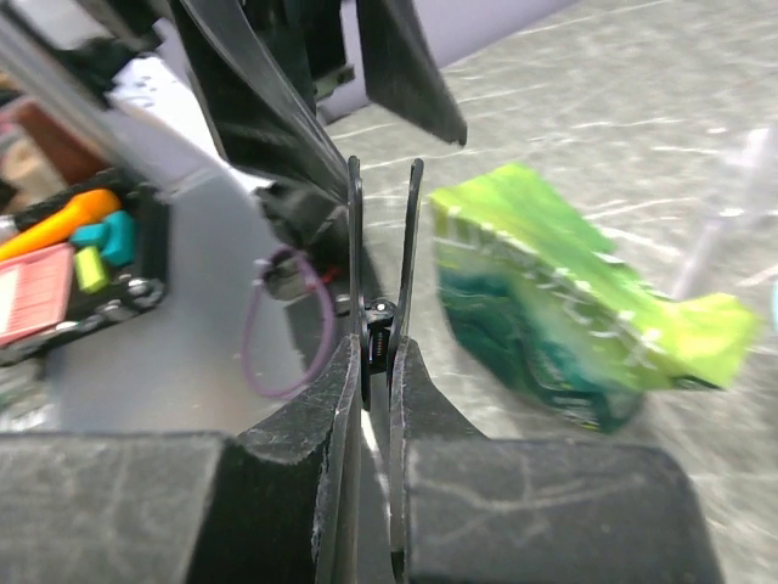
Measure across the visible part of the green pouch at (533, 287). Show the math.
True span ≈ 20.7 cm
Opposite edges: (434, 225), (696, 389)
Span in the image = √((696 - 434)² + (389 - 225)²) = 309 px
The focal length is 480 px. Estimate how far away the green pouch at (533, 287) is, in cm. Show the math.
Distance from the camera = focal length × true span / span in the image = 480 × 20.7 / 309 = 32.2 cm
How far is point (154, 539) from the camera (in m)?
0.030
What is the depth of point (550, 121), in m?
0.635
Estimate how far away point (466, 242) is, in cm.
36.7
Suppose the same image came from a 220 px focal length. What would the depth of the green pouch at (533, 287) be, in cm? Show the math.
Distance from the camera = focal length × true span / span in the image = 220 × 20.7 / 309 = 14.7 cm
